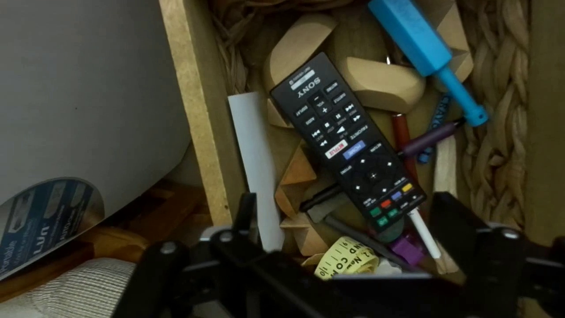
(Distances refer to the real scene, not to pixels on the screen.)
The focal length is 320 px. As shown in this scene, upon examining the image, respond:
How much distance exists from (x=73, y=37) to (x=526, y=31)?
34.6 centimetres

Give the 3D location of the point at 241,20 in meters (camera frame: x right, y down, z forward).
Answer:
(-0.026, -0.087, 0.198)

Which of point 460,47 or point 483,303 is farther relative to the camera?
point 460,47

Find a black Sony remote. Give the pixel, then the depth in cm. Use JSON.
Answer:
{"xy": [348, 141], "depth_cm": 21.3}

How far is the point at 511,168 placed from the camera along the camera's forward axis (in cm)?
20.7

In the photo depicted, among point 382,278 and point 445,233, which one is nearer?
point 382,278

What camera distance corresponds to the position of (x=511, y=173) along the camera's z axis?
0.21 meters

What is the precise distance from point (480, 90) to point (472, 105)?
1.8 cm

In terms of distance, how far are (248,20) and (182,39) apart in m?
0.07

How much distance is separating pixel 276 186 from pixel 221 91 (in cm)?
10.7

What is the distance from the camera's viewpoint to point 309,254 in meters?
0.28

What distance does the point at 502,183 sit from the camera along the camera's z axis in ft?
0.71

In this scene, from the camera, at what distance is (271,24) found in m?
0.24

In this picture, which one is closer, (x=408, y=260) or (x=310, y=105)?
(x=310, y=105)

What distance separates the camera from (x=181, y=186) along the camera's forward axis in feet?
2.95

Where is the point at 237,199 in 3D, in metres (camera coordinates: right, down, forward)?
(-0.027, 0.022, 0.185)

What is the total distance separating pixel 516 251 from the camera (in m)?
0.10

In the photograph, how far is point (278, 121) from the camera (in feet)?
0.82
